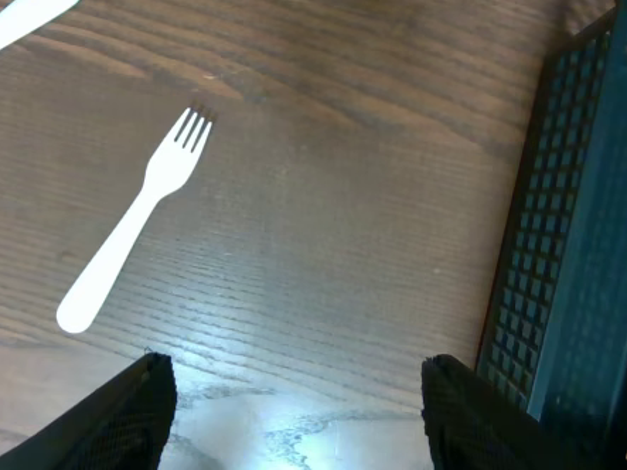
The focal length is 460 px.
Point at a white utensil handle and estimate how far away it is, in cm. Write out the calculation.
Position in the image: (85, 297)
Edge pixels: (65, 330), (149, 196)
Span in pixels = sqrt((149 - 65)**2 + (330 - 196)**2) = 158 px
True span ~ 10.3 cm
Depth = focal length * true span / span in pixels = 460 * 10.3 / 158 = 30.0 cm
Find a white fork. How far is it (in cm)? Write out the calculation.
Position in the image: (173, 160)
Edge pixels: (68, 330), (202, 115)
Span in pixels = sqrt((202 - 68)**2 + (330 - 115)**2) = 253 px
True span ~ 16.3 cm
Depth = focal length * true span / span in pixels = 460 * 16.3 / 253 = 29.6 cm
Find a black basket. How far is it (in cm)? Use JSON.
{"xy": [610, 344], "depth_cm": 30.8}
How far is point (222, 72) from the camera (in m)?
0.293
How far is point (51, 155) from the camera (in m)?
0.290
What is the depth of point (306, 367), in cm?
30.6
